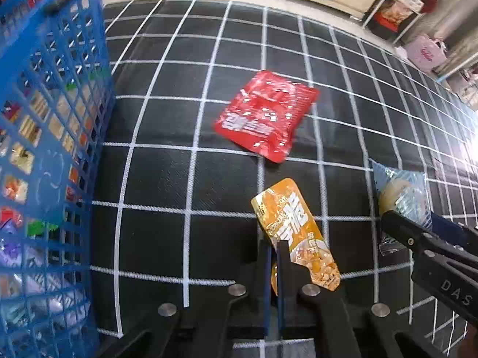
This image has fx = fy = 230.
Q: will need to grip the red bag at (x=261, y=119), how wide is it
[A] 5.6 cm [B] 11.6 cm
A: A
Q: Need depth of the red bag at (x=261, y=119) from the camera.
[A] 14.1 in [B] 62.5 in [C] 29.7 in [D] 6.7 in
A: D
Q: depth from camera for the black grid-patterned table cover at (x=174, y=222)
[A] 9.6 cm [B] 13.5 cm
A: B
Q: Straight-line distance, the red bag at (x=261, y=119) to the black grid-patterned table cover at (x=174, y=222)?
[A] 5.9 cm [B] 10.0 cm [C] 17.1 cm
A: B
